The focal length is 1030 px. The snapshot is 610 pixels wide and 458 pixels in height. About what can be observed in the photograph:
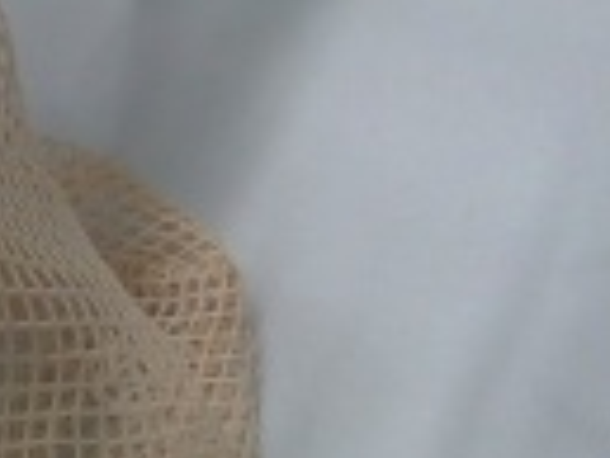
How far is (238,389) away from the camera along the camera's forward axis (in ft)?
0.818

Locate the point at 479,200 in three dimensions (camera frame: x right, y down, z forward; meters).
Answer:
(0.043, -0.007, 0.284)

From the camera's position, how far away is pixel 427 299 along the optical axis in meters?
0.269

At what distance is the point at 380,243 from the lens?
27.8cm

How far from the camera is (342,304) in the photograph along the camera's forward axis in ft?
0.883

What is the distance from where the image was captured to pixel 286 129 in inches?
11.77

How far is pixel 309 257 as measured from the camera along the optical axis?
27.7 cm

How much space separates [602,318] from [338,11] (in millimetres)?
120

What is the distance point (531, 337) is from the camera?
26.3cm

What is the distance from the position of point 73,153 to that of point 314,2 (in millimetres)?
91

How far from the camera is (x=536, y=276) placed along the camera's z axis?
0.891ft

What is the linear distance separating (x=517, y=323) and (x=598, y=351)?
0.061ft

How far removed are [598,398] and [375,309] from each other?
0.176ft

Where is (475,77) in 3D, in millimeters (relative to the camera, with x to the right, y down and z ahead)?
(45, -42, 306)

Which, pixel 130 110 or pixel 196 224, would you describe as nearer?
pixel 196 224

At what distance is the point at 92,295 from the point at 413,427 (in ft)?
0.268

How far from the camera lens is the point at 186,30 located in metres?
0.321

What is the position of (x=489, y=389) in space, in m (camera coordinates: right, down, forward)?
(0.042, 0.038, 0.256)

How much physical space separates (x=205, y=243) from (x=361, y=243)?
0.045 m
